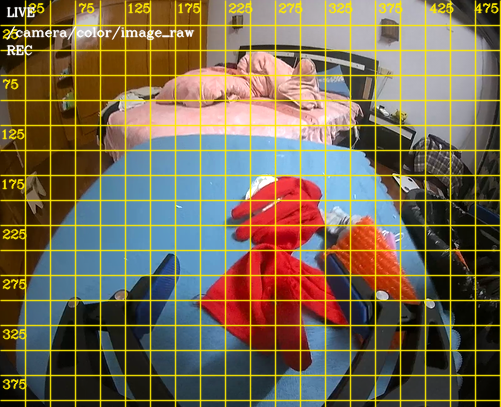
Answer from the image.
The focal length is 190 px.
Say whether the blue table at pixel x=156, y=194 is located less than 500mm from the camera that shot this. yes
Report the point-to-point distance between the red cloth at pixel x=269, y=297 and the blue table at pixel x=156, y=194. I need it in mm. approx. 225mm
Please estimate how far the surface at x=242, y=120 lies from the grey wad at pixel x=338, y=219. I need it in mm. approx. 640mm
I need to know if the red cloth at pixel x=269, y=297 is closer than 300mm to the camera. yes
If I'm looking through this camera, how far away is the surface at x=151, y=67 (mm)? approx. 2106mm
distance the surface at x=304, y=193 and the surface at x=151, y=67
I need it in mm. approx. 3273mm
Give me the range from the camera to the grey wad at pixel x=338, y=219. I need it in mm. approx. 218mm
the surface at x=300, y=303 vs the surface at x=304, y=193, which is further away the surface at x=304, y=193
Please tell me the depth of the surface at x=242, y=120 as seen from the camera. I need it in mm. approx. 725mm
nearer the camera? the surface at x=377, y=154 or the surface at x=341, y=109 the surface at x=341, y=109
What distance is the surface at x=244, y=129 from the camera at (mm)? approx. 644mm
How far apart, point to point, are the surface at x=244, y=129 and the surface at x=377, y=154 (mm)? approx. 1579mm
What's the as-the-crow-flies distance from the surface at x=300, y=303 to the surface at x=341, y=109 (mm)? approx. 1561mm
